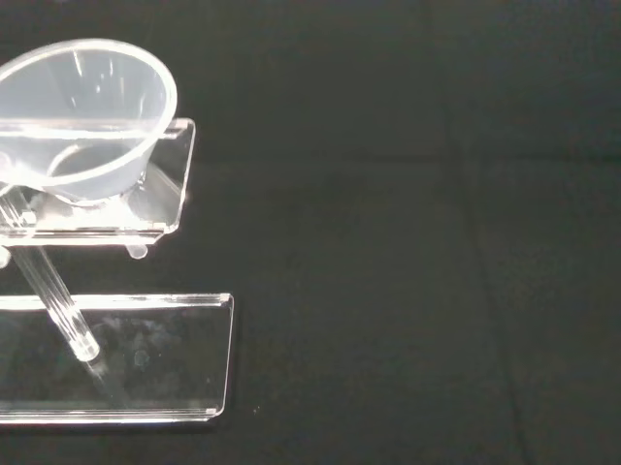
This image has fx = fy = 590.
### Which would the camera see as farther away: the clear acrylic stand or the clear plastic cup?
the clear acrylic stand

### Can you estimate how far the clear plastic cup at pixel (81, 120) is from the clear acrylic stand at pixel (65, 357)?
20.6 cm

